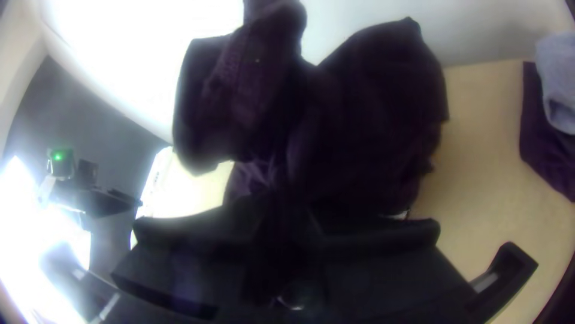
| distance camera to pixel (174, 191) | 56.5 centimetres |
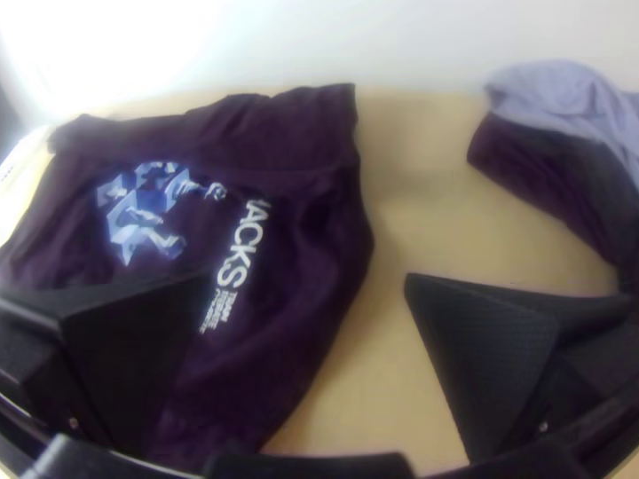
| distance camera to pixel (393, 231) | 27.4 centimetres |
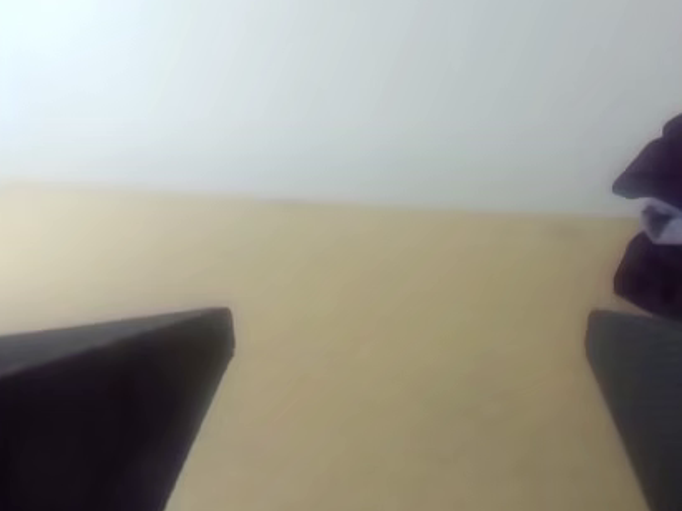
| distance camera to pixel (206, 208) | 67.3 centimetres |
